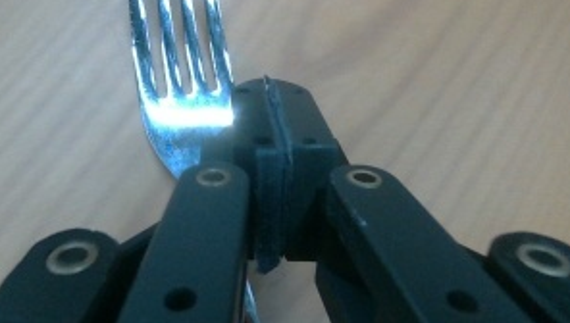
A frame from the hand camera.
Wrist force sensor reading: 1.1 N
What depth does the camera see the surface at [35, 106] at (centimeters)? 9.3 centimetres
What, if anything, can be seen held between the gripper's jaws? Nothing that can be seen
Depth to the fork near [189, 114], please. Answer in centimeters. 9.2 centimetres
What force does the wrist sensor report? 1.1 N
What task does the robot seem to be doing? Probably picking up a fork
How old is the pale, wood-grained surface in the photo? I can't tell its age from the photo.
